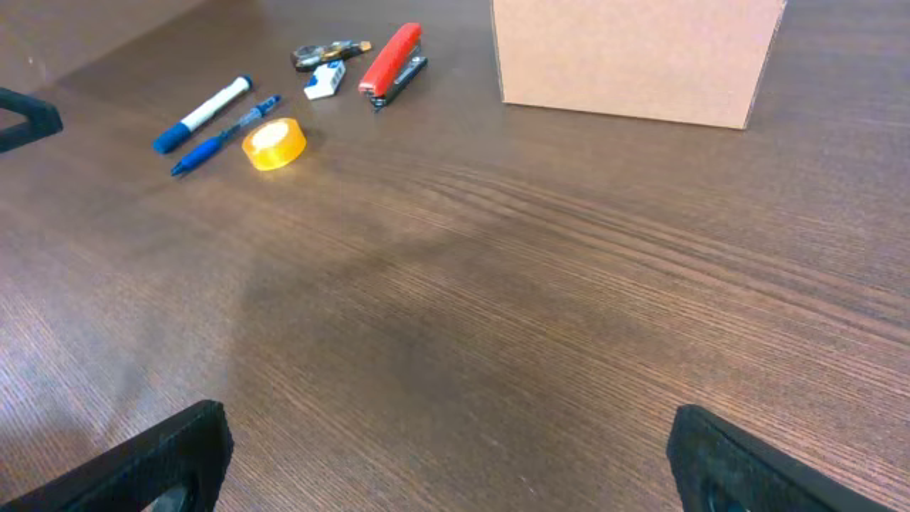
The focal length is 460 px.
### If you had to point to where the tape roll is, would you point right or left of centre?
Left.

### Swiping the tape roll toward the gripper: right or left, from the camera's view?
Right.

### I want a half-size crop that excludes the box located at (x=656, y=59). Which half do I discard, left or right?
Right.

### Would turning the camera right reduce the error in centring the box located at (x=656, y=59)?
Yes.

